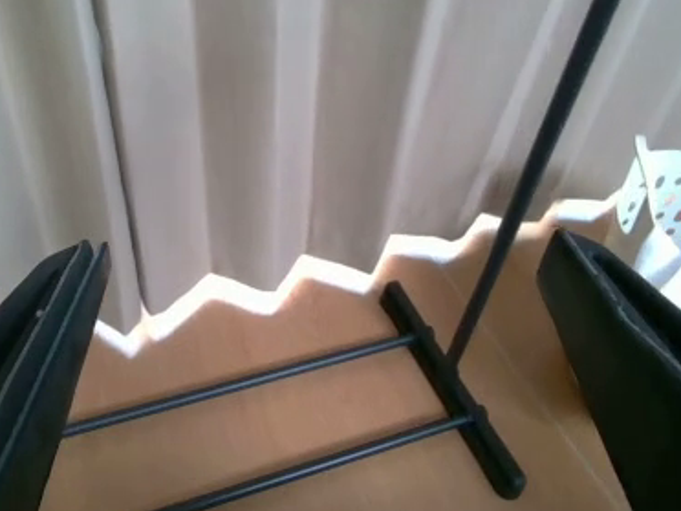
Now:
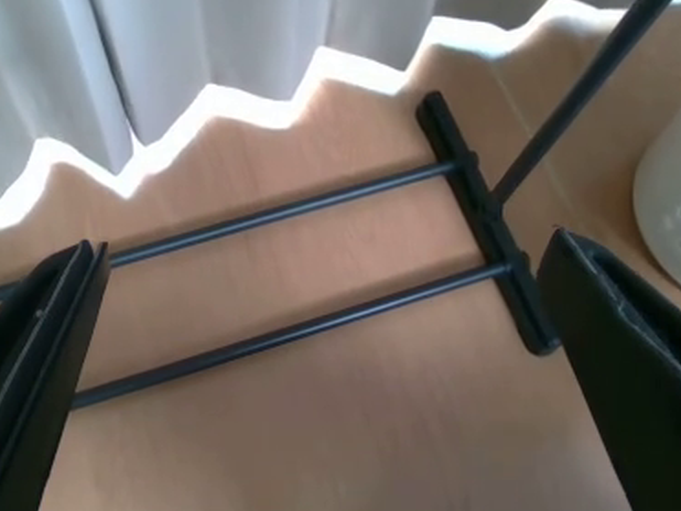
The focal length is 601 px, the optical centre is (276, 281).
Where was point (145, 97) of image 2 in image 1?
[156, 272]
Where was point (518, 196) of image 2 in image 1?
[470, 358]
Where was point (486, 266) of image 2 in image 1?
[450, 418]
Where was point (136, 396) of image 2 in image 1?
out of view
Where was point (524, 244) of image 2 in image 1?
[480, 399]
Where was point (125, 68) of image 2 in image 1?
[147, 254]
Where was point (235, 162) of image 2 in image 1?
[229, 337]
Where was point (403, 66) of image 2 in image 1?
[370, 270]
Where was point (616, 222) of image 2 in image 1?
[558, 385]
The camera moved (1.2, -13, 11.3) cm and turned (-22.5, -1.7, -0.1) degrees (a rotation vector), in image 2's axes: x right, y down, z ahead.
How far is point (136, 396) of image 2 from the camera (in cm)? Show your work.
In image 1: out of view, so can't triangulate
Estimated depth: about 73.9 cm
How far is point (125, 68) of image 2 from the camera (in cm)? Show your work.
In image 1: (147, 254)
Lens distortion: small
Without the rotation = (147, 254) rotated by (22.5, 1.7, 0.1) degrees = (154, 1)
Disparity in y = 1 - 68 = -67 px
Pixels from centre = 1 - 281 = -280 px
Depth = (focal length * move down - pixels from centre * move ahead) / disparity = (601 * (-13) - (-280) * 11.3) / (-67) = (-7813 - (-3164)) / (-67) = -4649 / (-67) = 69.4 cm
